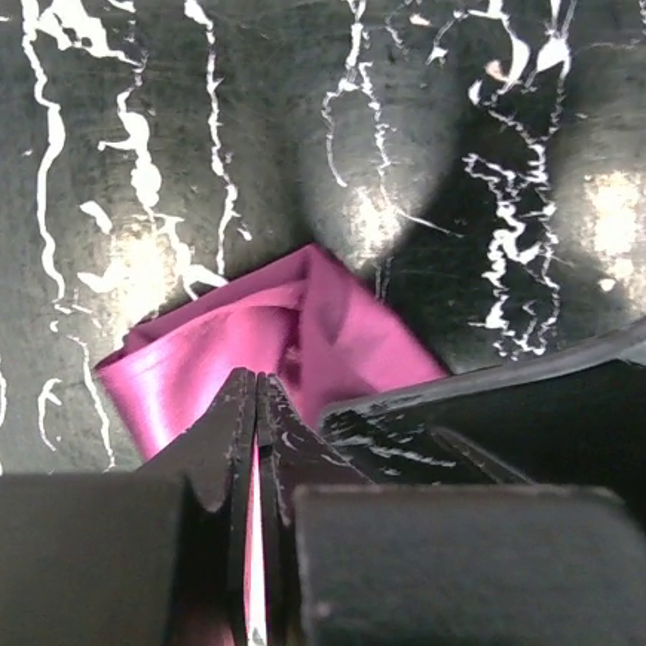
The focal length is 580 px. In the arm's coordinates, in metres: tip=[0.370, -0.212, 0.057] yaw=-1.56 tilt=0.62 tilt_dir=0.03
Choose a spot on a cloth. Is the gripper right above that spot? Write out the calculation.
Cloth: pixel (300, 321)
Spot straight below the gripper: (263, 355)
Offset right in the picture ≈ 0.011 m
Offset up in the picture ≈ 0.010 m
Picture right, in the arm's axes = (cos(yaw), sin(yaw)) = (cos(-1.56), sin(-1.56)) = (0.011, -1.000)
Picture up, in the arm's axes = (-sin(yaw), cos(yaw)) = (1.000, 0.011)
Move = offset right · picture right + offset up · picture up = 0.011 · (0.011, -1.000) + 0.010 · (1.000, 0.011) = (0.010, -0.011) m
Goal = tip + move = (0.370, -0.212) + (0.010, -0.011) = (0.380, -0.223) m
Length of the move = √(0.010² + (-0.011)²) = 0.015 m
Lined up (within 0.02 m)? 0.015 < 0.02, so yes
